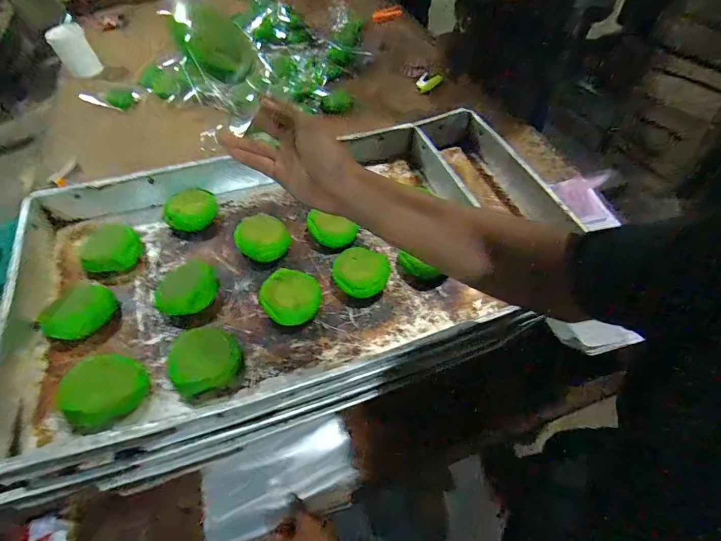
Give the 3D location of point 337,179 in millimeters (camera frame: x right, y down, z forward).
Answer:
(-21, -82, 363)

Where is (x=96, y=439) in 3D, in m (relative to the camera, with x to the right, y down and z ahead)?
(-0.243, 0.155, 0.367)

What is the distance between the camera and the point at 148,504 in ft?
1.804

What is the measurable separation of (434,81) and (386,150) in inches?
19.41

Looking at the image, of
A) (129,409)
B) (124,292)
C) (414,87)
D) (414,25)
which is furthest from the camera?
(414,25)

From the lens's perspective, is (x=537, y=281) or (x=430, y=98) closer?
(x=537, y=281)

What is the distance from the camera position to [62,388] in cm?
41.5

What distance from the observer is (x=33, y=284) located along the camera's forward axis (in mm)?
543

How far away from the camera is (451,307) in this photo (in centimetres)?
54.3

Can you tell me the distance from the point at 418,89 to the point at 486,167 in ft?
1.530

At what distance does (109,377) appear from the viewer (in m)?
0.446

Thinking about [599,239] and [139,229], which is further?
[139,229]

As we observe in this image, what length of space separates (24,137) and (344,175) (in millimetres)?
2467

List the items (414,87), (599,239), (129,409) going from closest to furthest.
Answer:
1. (599,239)
2. (129,409)
3. (414,87)

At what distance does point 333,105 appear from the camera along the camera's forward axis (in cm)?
104.7

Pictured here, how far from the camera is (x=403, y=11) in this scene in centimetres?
124.7

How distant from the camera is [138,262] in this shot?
57.3 cm

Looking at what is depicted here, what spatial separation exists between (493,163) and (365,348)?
414 mm

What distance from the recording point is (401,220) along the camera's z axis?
370mm

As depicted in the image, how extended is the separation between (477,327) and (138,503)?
518 mm

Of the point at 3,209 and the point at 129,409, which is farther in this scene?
the point at 3,209

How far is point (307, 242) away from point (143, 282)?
0.771 feet

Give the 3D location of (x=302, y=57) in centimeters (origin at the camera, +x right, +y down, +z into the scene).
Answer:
(-16.1, -58.9, 110.2)
